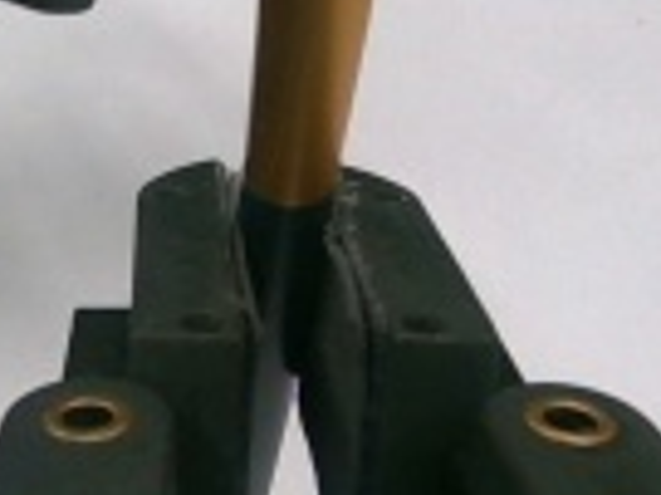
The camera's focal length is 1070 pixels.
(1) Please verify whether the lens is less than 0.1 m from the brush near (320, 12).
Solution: yep
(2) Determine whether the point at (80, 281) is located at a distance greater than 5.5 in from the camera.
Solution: yep
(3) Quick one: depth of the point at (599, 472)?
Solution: 69 mm
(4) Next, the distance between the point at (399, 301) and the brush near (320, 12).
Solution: 23 mm
